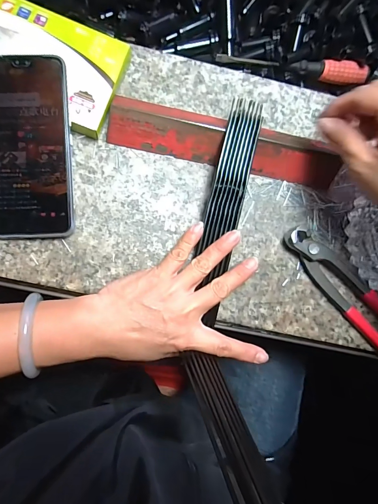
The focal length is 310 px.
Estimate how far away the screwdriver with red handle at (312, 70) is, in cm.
33.2
